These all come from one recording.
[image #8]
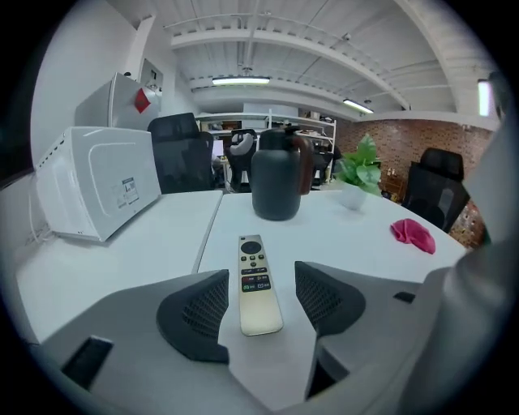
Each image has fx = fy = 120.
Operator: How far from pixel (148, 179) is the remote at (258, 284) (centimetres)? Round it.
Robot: 46
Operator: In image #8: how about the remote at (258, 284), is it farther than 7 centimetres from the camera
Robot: yes
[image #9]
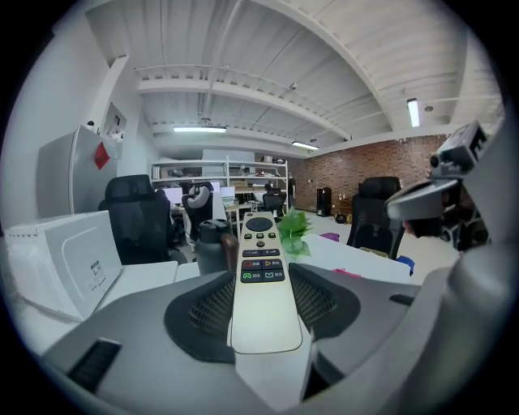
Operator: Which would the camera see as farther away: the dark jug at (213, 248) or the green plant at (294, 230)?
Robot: green plant
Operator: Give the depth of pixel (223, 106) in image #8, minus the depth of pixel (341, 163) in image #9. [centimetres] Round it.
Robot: -66
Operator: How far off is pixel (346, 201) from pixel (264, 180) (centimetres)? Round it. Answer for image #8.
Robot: 32
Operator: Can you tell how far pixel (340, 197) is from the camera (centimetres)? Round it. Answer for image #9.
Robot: 409
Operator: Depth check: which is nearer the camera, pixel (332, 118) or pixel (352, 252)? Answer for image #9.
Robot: pixel (352, 252)
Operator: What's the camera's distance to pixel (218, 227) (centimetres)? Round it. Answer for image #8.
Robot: 28
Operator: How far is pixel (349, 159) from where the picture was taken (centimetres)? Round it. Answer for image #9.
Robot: 362
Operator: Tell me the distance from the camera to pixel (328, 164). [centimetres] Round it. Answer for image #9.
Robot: 434
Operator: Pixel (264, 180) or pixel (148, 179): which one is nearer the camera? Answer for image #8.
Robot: pixel (264, 180)
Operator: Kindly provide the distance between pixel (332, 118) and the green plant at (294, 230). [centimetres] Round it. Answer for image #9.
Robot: 360
